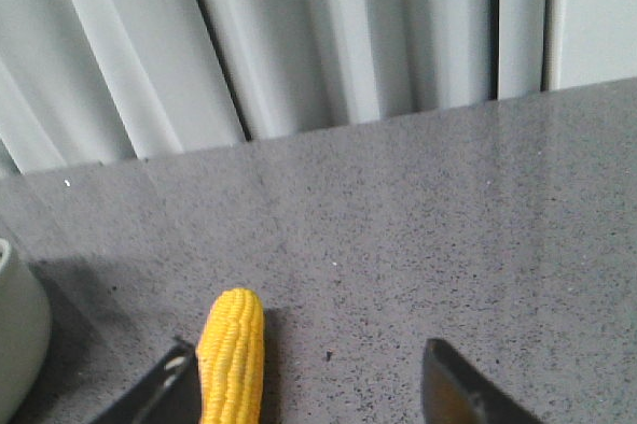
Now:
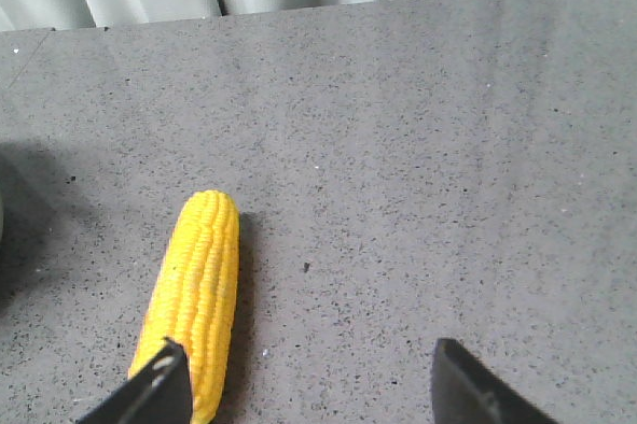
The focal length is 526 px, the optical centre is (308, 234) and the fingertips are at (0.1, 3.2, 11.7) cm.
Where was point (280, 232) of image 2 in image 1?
[303, 325]
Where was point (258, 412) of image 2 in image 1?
out of view
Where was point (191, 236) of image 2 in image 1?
[219, 330]
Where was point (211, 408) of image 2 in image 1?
out of view
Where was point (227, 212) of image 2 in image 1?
[253, 307]
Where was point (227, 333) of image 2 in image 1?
[255, 421]
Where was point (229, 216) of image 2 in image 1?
[254, 311]
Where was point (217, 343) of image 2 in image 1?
out of view
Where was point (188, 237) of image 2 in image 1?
[217, 331]
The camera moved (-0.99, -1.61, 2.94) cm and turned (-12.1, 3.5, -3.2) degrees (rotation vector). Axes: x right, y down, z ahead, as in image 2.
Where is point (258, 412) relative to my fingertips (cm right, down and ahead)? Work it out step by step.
Match in image 1: out of view, so can't triangulate
Depth ≈ 29.5 cm
Right of the camera = (x - centre x) · depth / focal length = (258 - 308) · 29.5 / 526 = -2.8 cm
Down from the camera = (y - centre y) · depth / focal length = (412 - 234) · 29.5 / 526 = 10.0 cm
Offset = (right, down, depth) - fingertips = (-2.8, 10.0, 29.5) - (0.1, 3.2, 11.7) = (-2.9, 6.8, 17.8) cm
Between the fingers? no
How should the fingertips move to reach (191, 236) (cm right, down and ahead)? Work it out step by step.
Match in image 1: (219, 330)
Lens distortion: small
With the camera's turn undone = (219, 330) rotated by (12.1, -3.5, 3.2) degrees = (185, 212)
Disparity in y = 212 - 236 = -24 px
Pixels from centre = 212 - 234 = -22 px
Depth = (focal length · move down - pixels from centre · move ahead) / disparity = (526 · (-1.61) - (-22) · 2.94) / (-24) = (-846.86 - (-64.68)) / (-24) = -782.18 / (-24) = 32.6 cm
Right of the camera = (x - centre x) · depth / focal length = (191 - 308) · 32.6 / 526 = -7.3 cm
Down from the camera = (y - centre y) · depth / focal length = (236 - 234) · 32.6 / 526 = 0.1 cm
Offset = (right, down, depth) - fingertips = (-7.3, 0.1, 32.6) - (0.1, 3.2, 11.7) = (-7.4, -3.1, 20.9) cm
Between the fingers? no
